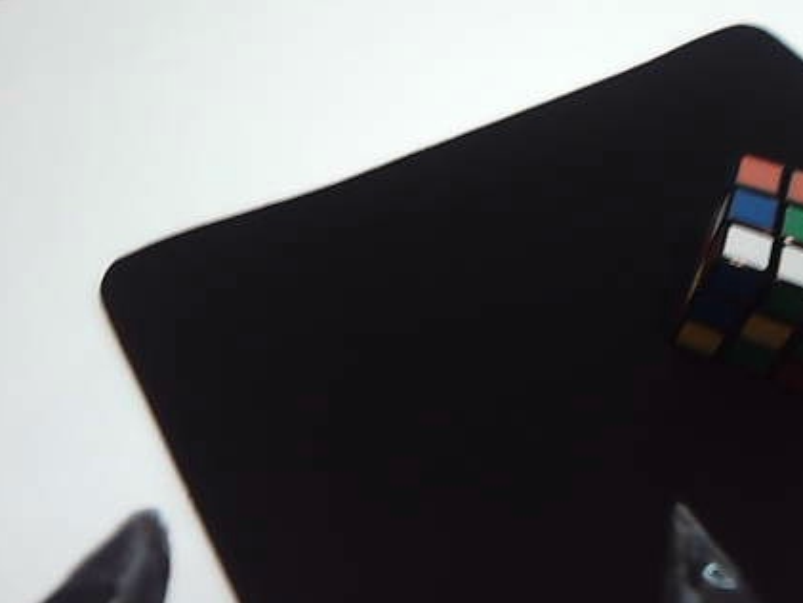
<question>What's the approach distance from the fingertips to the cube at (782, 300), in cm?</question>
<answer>18.1</answer>
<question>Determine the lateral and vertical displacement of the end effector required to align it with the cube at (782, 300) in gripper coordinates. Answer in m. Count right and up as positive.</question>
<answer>+0.106, -0.097</answer>
